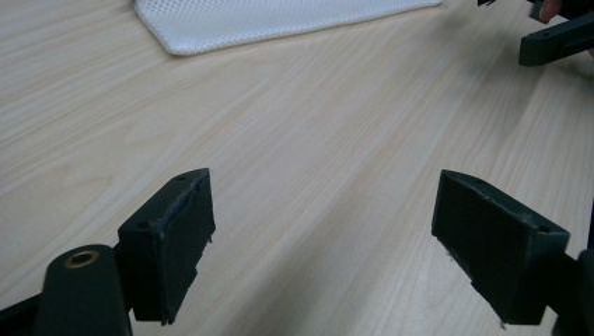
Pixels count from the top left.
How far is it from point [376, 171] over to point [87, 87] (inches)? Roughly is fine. 7 in
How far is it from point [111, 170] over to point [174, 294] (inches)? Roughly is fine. 5 in
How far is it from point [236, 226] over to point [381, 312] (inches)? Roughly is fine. 3 in
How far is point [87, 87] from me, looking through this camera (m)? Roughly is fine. 0.19 m
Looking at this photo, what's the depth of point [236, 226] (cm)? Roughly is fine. 16 cm
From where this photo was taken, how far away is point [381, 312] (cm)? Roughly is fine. 14 cm
